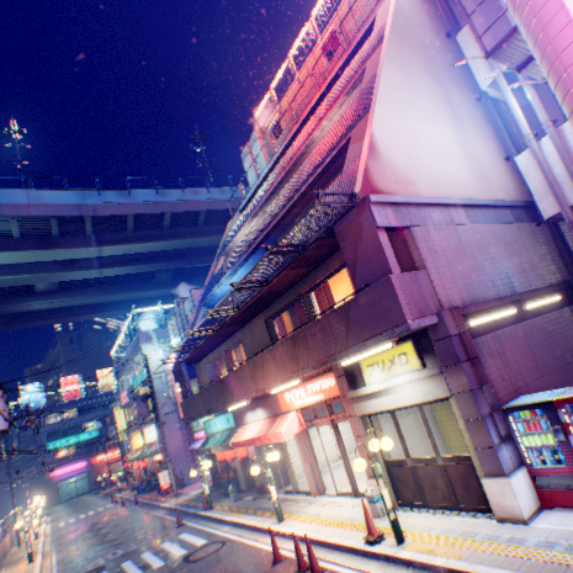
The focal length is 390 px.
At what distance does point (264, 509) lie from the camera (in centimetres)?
1532

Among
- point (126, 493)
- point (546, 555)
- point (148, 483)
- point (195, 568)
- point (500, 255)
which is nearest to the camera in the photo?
point (546, 555)

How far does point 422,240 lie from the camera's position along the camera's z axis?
9.04 meters

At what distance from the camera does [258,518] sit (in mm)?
14397

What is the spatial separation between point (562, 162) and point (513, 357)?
537 centimetres

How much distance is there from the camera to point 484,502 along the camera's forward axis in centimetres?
798

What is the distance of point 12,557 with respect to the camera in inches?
1016

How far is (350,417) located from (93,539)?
20703 mm

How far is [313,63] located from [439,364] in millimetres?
18030

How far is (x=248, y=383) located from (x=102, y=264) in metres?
36.2

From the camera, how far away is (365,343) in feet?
29.8

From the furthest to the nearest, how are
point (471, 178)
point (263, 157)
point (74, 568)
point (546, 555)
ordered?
point (263, 157)
point (74, 568)
point (471, 178)
point (546, 555)

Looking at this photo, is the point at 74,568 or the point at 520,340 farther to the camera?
the point at 74,568

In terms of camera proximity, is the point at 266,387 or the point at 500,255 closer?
the point at 500,255

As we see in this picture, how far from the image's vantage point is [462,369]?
25.9 feet

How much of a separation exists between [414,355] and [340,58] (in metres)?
14.6

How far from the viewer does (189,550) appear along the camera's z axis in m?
14.3

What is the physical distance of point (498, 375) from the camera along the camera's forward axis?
8509mm

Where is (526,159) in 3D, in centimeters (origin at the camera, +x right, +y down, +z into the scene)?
(703, -370, 1088)

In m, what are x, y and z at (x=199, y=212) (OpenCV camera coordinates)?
(-8.94, -7.71, 42.84)

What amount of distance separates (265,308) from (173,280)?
48139mm

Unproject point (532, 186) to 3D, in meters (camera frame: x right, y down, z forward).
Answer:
(7.18, -2.90, 10.80)
